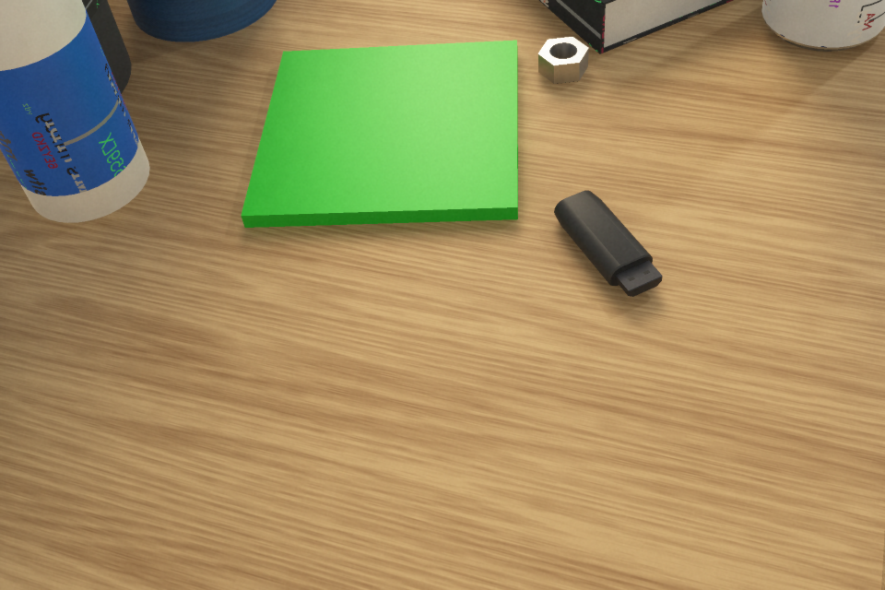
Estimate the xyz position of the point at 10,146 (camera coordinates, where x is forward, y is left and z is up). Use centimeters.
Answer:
(37.5, 16.4, 5.7)

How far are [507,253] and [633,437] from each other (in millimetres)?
91

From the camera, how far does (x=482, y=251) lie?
37.1cm

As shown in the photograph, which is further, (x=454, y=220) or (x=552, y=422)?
(x=454, y=220)

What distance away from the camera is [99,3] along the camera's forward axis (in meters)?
0.434

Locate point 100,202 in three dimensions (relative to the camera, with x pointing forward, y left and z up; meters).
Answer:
(0.398, 0.138, 0.037)

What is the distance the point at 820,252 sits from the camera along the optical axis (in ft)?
1.167

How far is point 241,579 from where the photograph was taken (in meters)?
0.293

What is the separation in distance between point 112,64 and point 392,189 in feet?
0.513

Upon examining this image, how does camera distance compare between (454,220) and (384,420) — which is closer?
(384,420)

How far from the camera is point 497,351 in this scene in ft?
1.114

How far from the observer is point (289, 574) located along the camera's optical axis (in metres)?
0.292

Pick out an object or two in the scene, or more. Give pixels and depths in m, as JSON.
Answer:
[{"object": "tile", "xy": [389, 136], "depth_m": 0.409}]

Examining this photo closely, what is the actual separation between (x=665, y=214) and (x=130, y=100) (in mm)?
249

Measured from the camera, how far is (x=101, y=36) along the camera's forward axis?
1.434 ft

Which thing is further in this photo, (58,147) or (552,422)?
(58,147)

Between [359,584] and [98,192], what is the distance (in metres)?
0.200

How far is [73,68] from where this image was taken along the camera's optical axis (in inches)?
14.12
